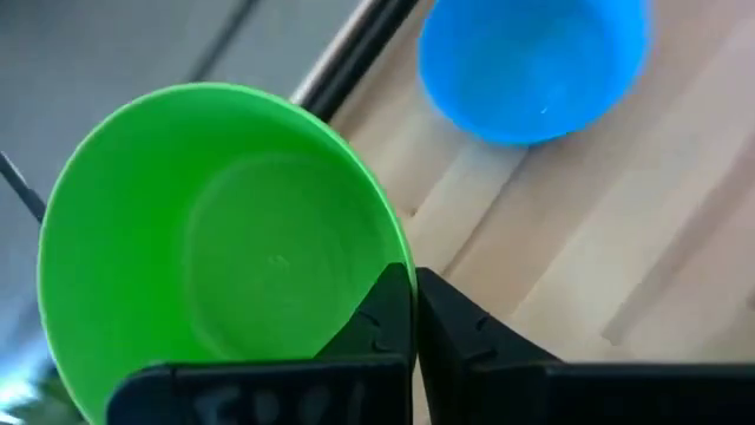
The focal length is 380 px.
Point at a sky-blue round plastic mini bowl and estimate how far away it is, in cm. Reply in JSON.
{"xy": [531, 63], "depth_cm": 25.4}
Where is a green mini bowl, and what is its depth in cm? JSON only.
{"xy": [221, 242], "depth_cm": 14.9}
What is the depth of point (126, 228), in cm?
13.4
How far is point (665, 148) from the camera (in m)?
0.223
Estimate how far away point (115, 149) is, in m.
0.116
